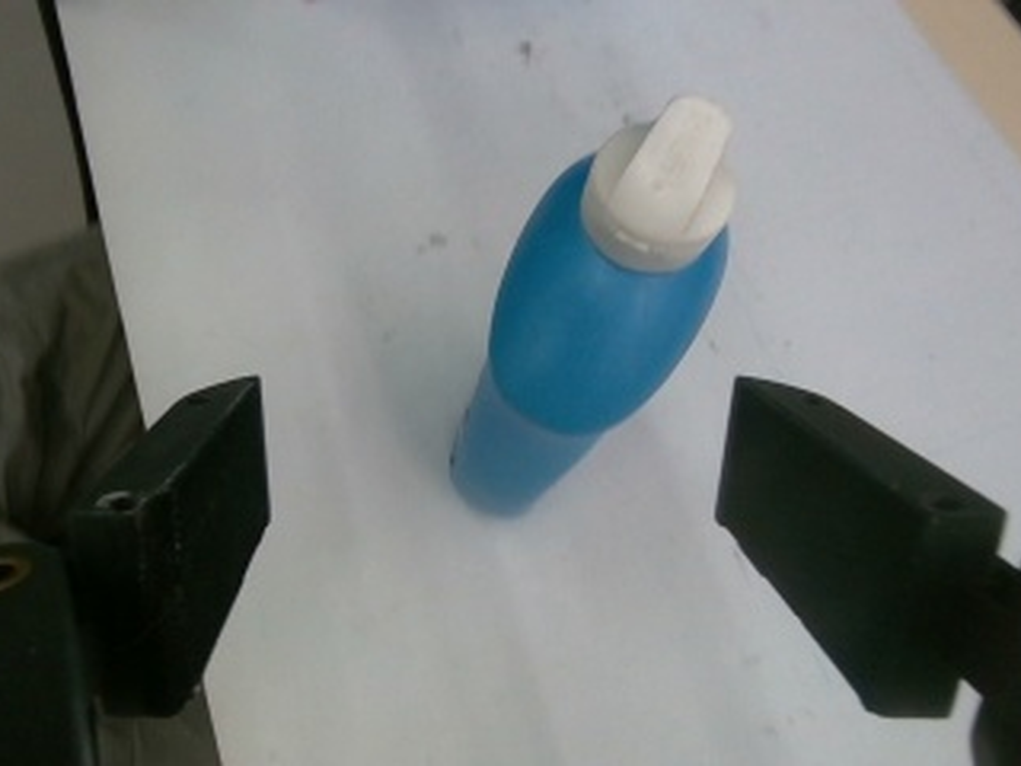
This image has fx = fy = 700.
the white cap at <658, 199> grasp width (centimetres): 3.0
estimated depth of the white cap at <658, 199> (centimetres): 14.6
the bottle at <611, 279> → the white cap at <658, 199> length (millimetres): 23
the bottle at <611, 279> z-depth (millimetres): 162
